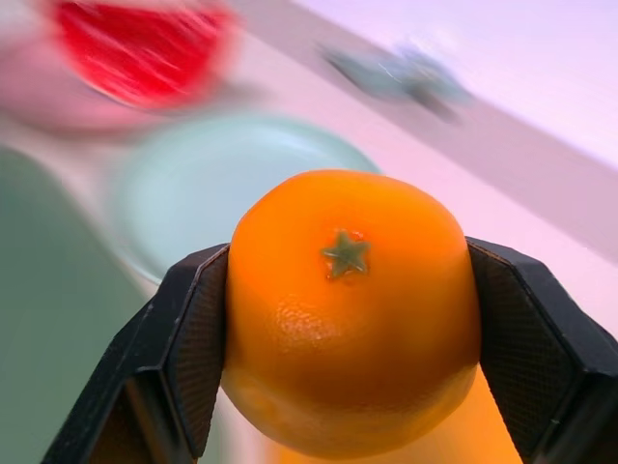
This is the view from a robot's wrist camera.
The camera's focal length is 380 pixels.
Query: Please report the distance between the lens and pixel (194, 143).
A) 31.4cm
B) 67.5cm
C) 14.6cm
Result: A)
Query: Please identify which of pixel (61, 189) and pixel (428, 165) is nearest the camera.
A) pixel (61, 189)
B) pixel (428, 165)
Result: A)
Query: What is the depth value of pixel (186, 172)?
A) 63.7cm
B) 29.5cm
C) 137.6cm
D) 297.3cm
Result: B)
